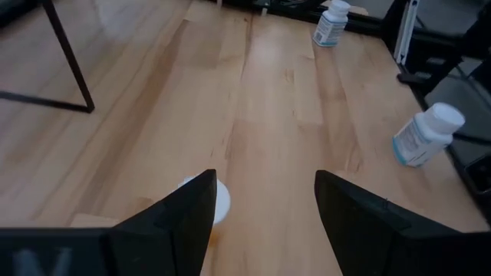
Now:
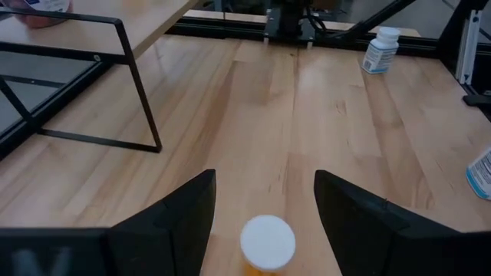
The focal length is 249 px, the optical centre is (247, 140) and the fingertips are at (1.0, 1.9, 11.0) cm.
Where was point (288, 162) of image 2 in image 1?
[234, 128]
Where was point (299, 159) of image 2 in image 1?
[245, 126]
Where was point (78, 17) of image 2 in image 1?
out of view
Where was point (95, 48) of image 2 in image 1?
out of view
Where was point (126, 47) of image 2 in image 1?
out of view
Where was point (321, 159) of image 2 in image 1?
[267, 127]
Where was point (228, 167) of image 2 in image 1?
[168, 131]
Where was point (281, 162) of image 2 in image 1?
[226, 128]
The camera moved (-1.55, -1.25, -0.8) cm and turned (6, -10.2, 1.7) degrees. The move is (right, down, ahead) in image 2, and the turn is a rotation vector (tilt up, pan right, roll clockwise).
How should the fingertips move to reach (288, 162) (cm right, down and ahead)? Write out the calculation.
Same point in image 1: (234, 128)
Lens distortion: small
Without the rotation = (234, 128) rotated by (-6, 10.2, -1.7) degrees = (279, 154)
Shift in x = 279 − 288 = -9 px, too small to triangulate
Depth ≈ 34.8 cm
Right of the camera = (x − centre x) × depth ÷ focal length = (288 − 247) × 34.8 ÷ 249 = 5.7 cm
Down from the camera = (y − centre y) × depth ÷ focal length = (162 − 140) × 34.8 ÷ 249 = 3.1 cm
Offset = (right, down, depth) − fingertips = (5.7, 3.1, 34.8) − (1.0, 1.9, 11.0) = (4.7, 1.2, 23.8) cm
Between the fingers? no
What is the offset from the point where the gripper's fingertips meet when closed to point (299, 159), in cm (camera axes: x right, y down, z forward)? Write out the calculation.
Same point in image 1: (245, 126)
Lens distortion: small
Without the rotation = (245, 126) rotated by (-6, 10.2, -1.7) degrees = (290, 152)
Shift in x = 290 − 299 = -9 px, too small to triangulate
Depth ≈ 35.1 cm
Right of the camera = (x − centre x) × depth ÷ focal length = (299 − 247) × 35.1 ÷ 249 = 7.3 cm
Down from the camera = (y − centre y) × depth ÷ focal length = (159 − 140) × 35.1 ÷ 249 = 2.7 cm
Offset = (right, down, depth) − fingertips = (7.3, 2.7, 35.1) − (1.0, 1.9, 11.0) = (6.3, 0.8, 24.1) cm
Between the fingers? no
